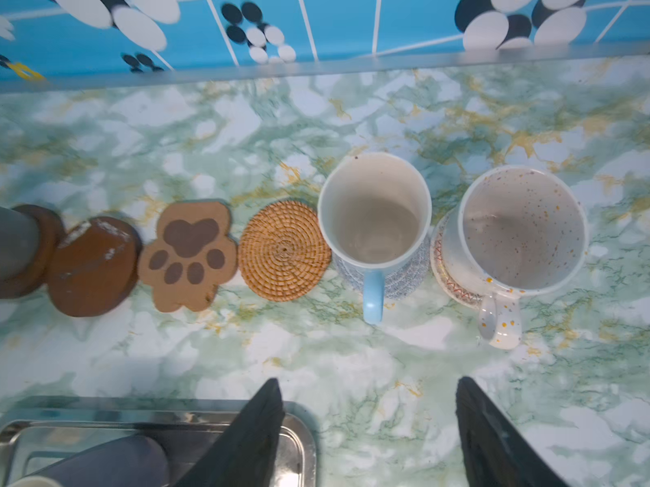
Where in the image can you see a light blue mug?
(373, 219)

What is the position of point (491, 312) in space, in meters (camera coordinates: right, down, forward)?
(0.125, 0.048, 0.188)

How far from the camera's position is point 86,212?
0.397 m

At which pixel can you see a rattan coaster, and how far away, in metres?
(285,251), 0.315 metres

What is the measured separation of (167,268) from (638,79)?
58.8 cm

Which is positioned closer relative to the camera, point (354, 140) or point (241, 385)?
point (241, 385)

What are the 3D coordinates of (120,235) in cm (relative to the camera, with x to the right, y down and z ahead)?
(-23.6, -1.0, 36.2)

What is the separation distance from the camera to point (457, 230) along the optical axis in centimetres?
18.7

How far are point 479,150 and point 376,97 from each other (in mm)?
142

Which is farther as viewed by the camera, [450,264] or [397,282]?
[397,282]

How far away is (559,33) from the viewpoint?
301 millimetres

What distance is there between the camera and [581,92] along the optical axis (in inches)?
10.78

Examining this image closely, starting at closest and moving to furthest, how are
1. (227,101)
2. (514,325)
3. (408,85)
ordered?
(514,325) < (408,85) < (227,101)

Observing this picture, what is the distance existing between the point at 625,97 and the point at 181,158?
0.545 meters

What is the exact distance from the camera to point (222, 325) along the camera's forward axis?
320mm

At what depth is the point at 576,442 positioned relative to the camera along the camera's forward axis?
0.215 m

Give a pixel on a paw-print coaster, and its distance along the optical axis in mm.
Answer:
(187, 257), 341 mm

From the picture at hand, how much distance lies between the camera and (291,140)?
0.350m

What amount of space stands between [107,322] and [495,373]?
422 mm

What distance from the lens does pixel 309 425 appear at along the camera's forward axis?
27.6 centimetres

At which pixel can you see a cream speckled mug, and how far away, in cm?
(521, 227), 23.6 cm
